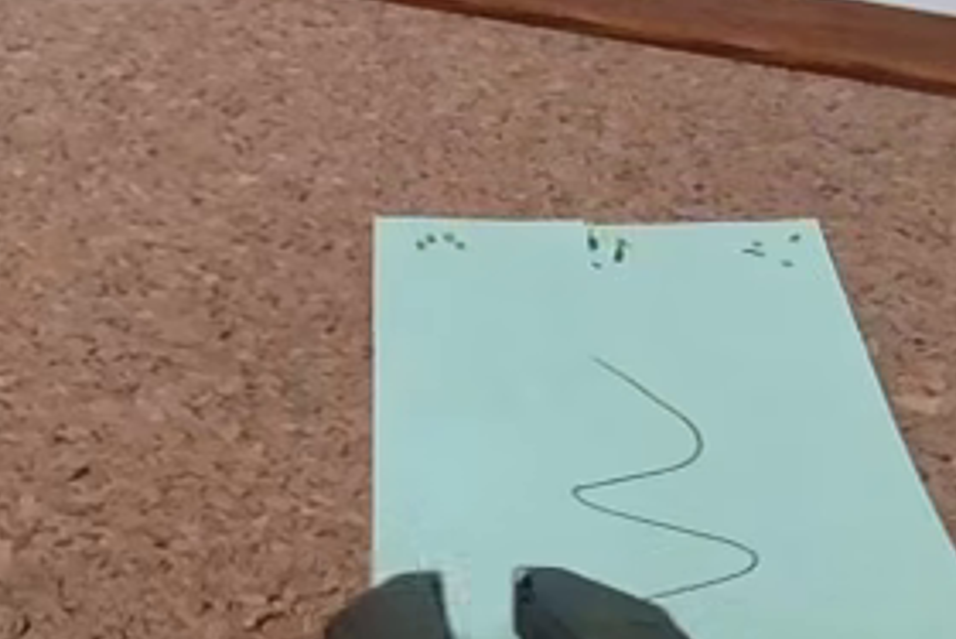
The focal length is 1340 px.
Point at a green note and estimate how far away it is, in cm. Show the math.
Pixel: (677, 497)
Opposite edges: (370, 517), (937, 517)
Size in the image = 937 − 370 = 567 px
Actual size ≈ 5.3 cm
Distance = focal length × actual size / size in the image = 1340 × 5.3 / 567 = 12.5 cm
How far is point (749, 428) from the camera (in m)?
0.13
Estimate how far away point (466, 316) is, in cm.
14.4
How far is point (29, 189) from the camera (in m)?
0.16
